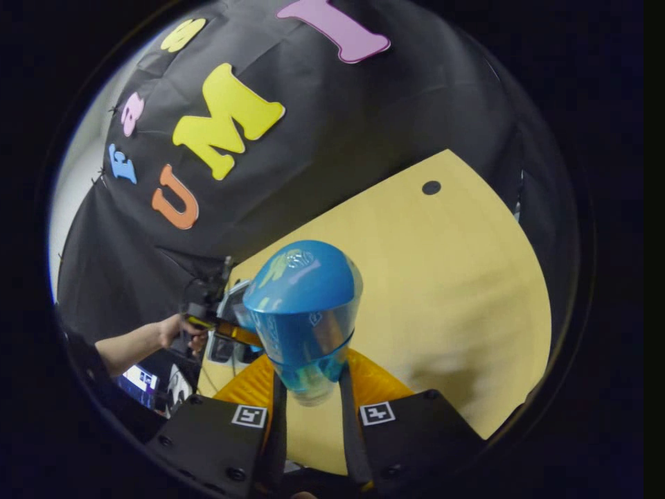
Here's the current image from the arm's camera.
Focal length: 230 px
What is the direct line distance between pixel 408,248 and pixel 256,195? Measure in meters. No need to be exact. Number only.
0.57
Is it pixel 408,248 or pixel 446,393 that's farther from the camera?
pixel 408,248
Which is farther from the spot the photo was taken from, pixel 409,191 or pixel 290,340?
pixel 409,191
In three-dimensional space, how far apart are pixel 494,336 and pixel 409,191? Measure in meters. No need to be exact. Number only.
0.48
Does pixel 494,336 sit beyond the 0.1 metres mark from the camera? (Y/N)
Y
